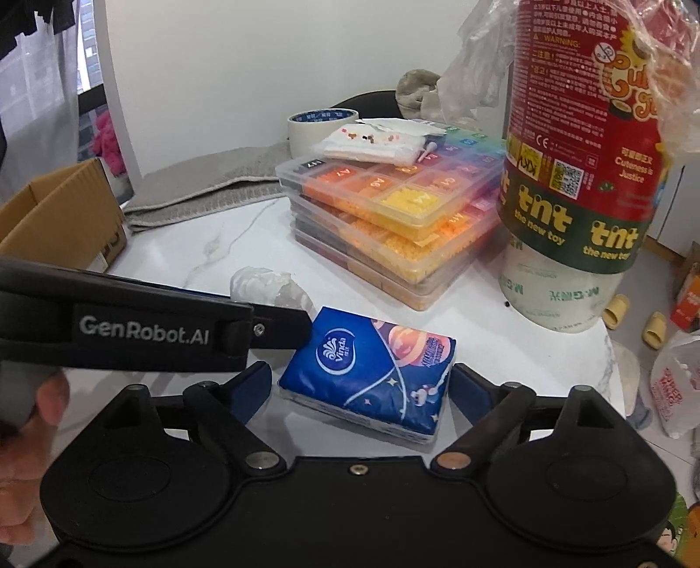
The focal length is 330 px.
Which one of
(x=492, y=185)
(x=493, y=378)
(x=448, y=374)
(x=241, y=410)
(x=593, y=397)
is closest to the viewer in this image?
(x=593, y=397)

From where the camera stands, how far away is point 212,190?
31.4 cm

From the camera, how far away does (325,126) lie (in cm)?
32.1

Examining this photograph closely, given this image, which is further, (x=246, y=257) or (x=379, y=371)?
(x=246, y=257)

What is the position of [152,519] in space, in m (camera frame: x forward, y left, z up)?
(0.034, 0.033, -0.037)

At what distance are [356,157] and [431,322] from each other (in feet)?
0.395

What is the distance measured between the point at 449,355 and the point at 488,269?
11.4cm

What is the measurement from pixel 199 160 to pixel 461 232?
0.385 m

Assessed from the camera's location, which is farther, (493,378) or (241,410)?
(493,378)

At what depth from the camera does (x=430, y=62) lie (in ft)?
2.084

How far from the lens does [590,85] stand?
8.5cm

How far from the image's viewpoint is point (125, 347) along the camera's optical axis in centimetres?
5.6

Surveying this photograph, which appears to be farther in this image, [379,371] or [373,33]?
[373,33]

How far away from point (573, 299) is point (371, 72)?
83.8cm

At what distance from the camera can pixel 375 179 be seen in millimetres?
195

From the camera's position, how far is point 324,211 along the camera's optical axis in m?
0.198

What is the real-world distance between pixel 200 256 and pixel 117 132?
0.699 m

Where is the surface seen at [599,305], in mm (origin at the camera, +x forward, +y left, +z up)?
(157, -145, -11)

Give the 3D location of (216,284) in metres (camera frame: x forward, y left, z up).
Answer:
(0.221, 0.103, 0.002)

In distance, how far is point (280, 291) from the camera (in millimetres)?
145

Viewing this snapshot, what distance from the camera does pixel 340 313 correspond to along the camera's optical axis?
0.145 meters

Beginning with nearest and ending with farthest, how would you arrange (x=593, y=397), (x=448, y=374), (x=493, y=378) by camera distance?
(x=593, y=397) → (x=448, y=374) → (x=493, y=378)

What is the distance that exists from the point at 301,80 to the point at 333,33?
174 mm
